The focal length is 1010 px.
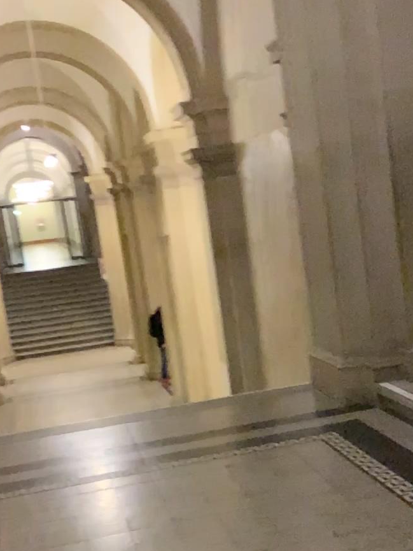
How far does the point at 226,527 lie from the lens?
4.37m

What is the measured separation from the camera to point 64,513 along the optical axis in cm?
487

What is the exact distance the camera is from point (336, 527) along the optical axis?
419cm

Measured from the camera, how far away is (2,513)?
4.98m
